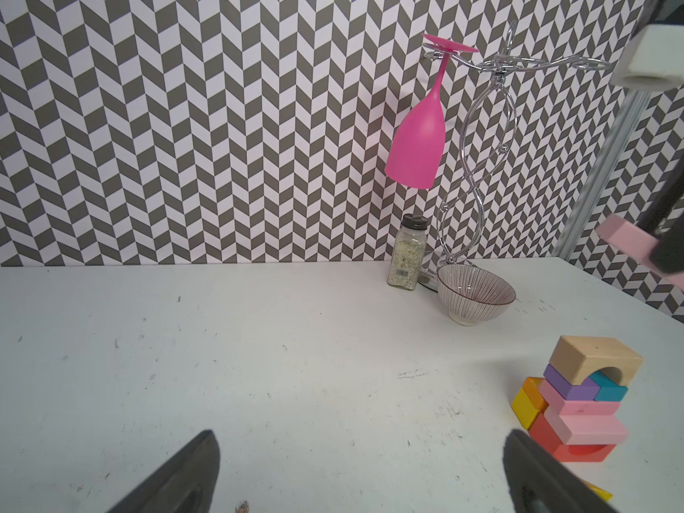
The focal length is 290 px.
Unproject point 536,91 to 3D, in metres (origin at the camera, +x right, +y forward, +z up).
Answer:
(0.397, 0.590, 0.312)

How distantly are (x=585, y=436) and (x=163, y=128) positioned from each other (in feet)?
1.987

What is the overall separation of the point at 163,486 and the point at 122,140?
1.640ft

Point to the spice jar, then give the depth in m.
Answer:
[408,253], 0.473 m

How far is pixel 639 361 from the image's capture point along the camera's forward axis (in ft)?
0.754

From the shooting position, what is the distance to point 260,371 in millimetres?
309

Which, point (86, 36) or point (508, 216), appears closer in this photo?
point (86, 36)

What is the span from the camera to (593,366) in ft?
0.743

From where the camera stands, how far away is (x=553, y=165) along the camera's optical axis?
2.227 ft

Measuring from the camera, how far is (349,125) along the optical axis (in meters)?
0.515

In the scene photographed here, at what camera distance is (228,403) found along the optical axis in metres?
0.270

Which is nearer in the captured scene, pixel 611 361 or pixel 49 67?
pixel 611 361

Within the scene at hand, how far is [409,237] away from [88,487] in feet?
1.432

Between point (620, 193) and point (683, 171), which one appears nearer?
point (683, 171)

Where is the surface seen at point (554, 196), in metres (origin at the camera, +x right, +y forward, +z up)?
(0.543, 0.718, 0.142)

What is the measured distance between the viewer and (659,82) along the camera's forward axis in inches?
6.05

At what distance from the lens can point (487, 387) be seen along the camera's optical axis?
12.67 inches

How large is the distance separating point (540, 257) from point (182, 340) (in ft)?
2.881
